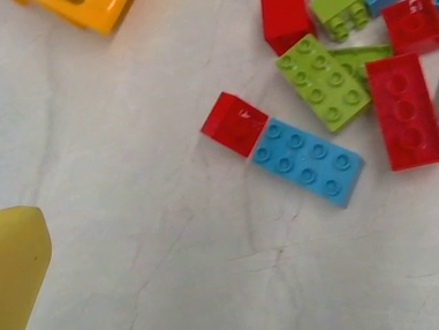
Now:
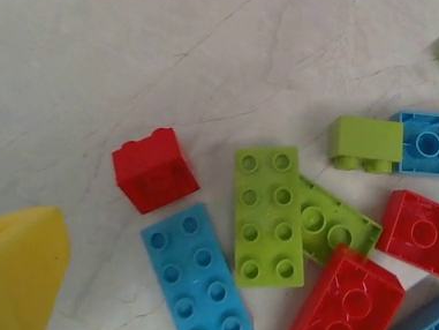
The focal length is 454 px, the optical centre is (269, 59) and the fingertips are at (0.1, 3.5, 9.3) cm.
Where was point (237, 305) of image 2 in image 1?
[338, 150]
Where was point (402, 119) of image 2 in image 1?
out of view
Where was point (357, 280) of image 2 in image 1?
[389, 69]
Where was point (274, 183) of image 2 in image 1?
[310, 58]
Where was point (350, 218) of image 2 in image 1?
[368, 54]
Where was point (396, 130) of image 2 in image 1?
out of view
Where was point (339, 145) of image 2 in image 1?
[319, 16]
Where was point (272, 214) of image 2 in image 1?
[322, 74]
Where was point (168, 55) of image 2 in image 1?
[199, 70]
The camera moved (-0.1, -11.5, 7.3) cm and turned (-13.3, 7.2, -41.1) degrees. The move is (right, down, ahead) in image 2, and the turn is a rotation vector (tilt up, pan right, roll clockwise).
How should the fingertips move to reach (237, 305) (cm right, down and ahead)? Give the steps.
Same point in image 1: (338, 150)
Lens distortion: small
With the camera's turn undone = (338, 150) rotated by (13.3, -7.2, 41.1) degrees = (245, 54)
Shift in y = 54 - 305 = -251 px
Pixels from centre = 54 - 59 = -5 px
Depth = (focal length * move down - pixels from centre * move ahead) / shift = (454 * (-11.5) - (-5) * 7.3) / (-251) = (-5221 - (-36.5)) / (-251) = -5184.5 / (-251) = 20.7 cm
Right of the camera = (x - centre x) * depth / focal length = (237 - 269) * 20.7 / 454 = -1.5 cm
Down from the camera = (y - centre y) * depth / focal length = (305 - 59) * 20.7 / 454 = 11.2 cm
From the fingertips = (right, down, depth) - fingertips = (-1.5, 11.2, 20.7) - (0.1, 3.5, 9.3) = (-1.6, 7.7, 11.4) cm
Is that point where the fingertips would close? no
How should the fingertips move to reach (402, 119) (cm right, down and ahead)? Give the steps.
Same point in image 1: out of view, so can't triangulate
Depth by eye: about 23.8 cm
Right of the camera = (x - centre x) * depth / focal length = (402 - 269) * 23.8 / 454 = 7.0 cm
Down from the camera = (y - centre y) * depth / focal length = (119 - 59) * 23.8 / 454 = 3.1 cm
From the fingertips = (right, down, depth) - fingertips = (7.0, 3.1, 23.8) - (0.1, 3.5, 9.3) = (6.9, -0.4, 14.5) cm
Is that point where the fingertips would close? no
